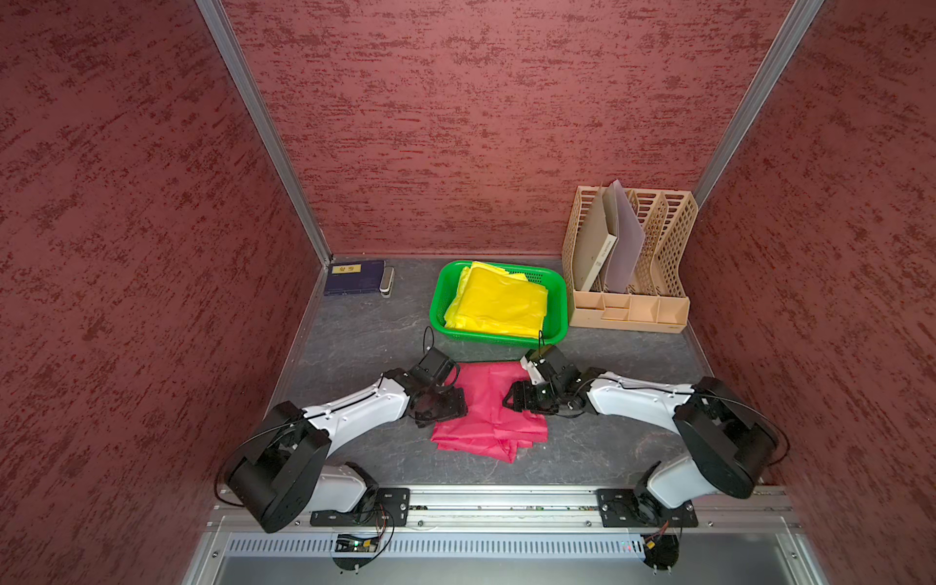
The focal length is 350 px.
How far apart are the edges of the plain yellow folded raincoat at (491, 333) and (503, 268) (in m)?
0.221
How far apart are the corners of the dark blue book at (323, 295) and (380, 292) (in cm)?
18.1
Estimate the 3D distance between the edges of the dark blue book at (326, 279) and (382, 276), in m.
0.185
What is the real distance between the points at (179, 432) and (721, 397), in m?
0.917
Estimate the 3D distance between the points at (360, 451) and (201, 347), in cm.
40.3
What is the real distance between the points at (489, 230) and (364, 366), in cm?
57.6
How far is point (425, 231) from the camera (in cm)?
118.2
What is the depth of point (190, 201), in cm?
68.6
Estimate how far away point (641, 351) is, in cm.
101.3
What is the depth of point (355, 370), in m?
0.959
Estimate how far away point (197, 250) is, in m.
0.698
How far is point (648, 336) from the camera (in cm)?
103.9
